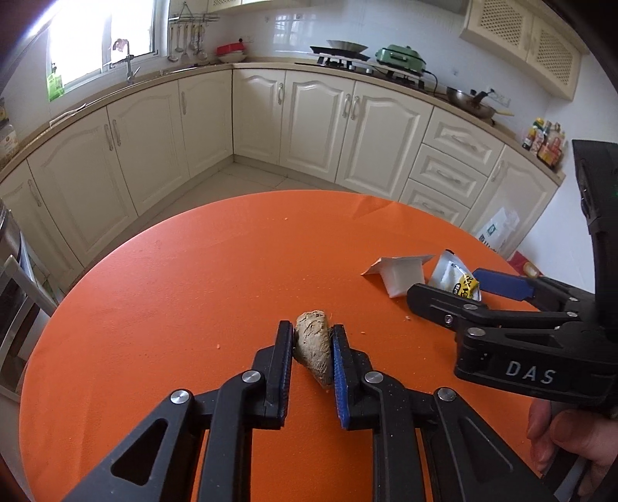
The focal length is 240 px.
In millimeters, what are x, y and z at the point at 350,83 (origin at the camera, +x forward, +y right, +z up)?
(1005, 213, 897)

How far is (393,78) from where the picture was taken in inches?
40.19

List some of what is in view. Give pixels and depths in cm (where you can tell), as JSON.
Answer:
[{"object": "wrapper", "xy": [454, 276]}, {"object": "round orange table", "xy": [193, 290]}, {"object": "brown crumbly food scrap", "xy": [313, 344], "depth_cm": 10.5}]

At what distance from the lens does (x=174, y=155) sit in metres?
1.18

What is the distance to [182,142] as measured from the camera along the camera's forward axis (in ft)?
3.87

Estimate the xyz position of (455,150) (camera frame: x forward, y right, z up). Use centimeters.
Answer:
(98.4, 73.8, 54.5)

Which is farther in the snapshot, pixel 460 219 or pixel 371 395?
pixel 460 219

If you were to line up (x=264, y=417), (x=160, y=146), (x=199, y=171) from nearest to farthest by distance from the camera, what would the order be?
(x=264, y=417) → (x=160, y=146) → (x=199, y=171)

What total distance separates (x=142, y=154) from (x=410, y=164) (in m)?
1.42

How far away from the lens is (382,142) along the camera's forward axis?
1157mm

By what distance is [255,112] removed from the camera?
1358 millimetres

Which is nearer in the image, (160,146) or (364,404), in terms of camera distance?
(364,404)

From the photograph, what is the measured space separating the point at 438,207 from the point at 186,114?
153.8cm

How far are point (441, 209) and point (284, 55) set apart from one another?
5.515 feet

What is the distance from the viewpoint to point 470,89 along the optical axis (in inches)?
42.03

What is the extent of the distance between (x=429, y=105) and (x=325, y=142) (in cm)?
63.7

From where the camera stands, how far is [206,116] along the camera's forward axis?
1.24 m

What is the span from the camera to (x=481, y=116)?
35.90 inches
